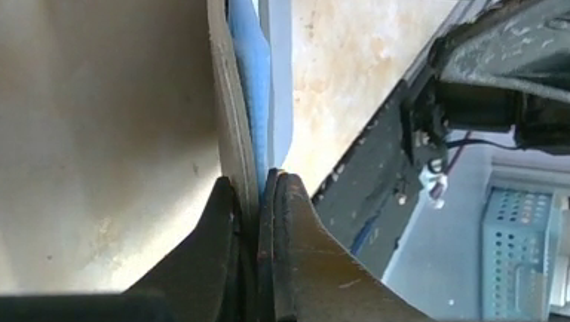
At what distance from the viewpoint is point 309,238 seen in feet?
0.354

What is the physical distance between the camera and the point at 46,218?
7.16 inches

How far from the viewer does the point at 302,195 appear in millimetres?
135

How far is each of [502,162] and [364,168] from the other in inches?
23.15

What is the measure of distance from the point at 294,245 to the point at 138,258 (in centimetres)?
13.3

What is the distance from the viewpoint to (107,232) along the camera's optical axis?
207mm

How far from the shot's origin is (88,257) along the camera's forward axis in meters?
0.200

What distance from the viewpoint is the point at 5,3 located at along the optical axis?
0.157 m

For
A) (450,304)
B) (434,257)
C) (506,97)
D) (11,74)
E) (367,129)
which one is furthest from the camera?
(450,304)

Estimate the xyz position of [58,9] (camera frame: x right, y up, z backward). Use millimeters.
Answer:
(-63, 42, -174)

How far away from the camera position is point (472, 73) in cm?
19.8

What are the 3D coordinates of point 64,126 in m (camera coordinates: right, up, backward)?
(-0.064, 0.010, -0.182)

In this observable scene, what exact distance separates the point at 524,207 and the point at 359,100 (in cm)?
58.3

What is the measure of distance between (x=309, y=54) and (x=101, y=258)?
17.1 centimetres

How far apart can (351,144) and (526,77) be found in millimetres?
207

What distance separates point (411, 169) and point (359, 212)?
10.7cm

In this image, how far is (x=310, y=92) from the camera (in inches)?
13.37

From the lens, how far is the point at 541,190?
3.132 ft

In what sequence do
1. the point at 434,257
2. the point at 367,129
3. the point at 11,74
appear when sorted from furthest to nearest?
the point at 434,257, the point at 367,129, the point at 11,74

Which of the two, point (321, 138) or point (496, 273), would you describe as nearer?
point (321, 138)

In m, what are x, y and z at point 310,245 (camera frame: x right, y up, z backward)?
(0.004, -0.013, -0.103)

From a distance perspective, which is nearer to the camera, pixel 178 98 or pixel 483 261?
pixel 178 98

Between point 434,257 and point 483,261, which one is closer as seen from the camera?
point 434,257
